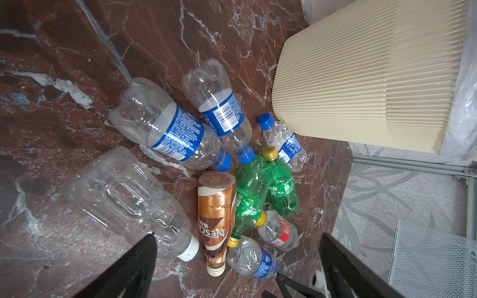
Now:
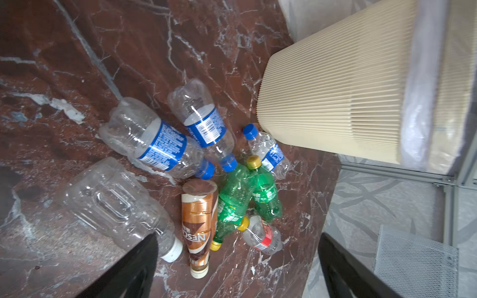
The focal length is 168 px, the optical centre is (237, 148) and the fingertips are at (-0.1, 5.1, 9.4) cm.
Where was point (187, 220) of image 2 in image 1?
[205, 215]
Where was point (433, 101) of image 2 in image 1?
out of view
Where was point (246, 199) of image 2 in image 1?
[264, 191]
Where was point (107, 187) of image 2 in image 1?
[118, 181]
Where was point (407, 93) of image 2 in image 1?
[463, 65]
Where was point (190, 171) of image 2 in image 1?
[207, 162]
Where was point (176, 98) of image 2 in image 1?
[191, 81]
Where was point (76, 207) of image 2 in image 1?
[85, 203]
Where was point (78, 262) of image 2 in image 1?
[90, 261]
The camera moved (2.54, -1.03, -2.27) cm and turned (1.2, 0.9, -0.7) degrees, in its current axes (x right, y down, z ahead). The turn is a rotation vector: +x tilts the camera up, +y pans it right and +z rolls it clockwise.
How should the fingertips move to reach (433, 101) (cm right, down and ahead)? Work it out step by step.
Match in image 1: out of view, so can't triangulate
Depth by eye ≈ 18.1 cm
Right of the camera ≈ 21.2 cm
Down from the camera ≈ -4.8 cm
Offset = (right, down, depth) - fingertips = (21.2, -4.8, 18.1) - (-0.1, 5.1, 9.4) = (21.3, -9.9, 8.7) cm
Between the fingers? no
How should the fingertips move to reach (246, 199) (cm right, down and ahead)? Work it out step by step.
Match in image 1: (264, 191)
Lens distortion: small
Corrected for the turn = (264, 191) rotated by (-1.2, -0.9, 0.7) degrees = (261, 195)
Shift in x = 261 - 246 = 15 px
Pixels from centre = 261 - 237 = 24 px
Depth = (focal length * move right - pixels from centre * move ahead) / shift = (168 * 2.54 - 24 * (-2.27)) / 15 = (426.72 - (-54.48)) / 15 = 481.2 / 15 = 32.1 cm
Right of the camera ≈ 1.8 cm
Down from the camera ≈ 9.1 cm
Offset = (right, down, depth) - fingertips = (1.8, 9.1, 32.1) - (-0.1, 5.1, 9.4) = (1.9, 4.0, 22.7) cm
Between the fingers? no
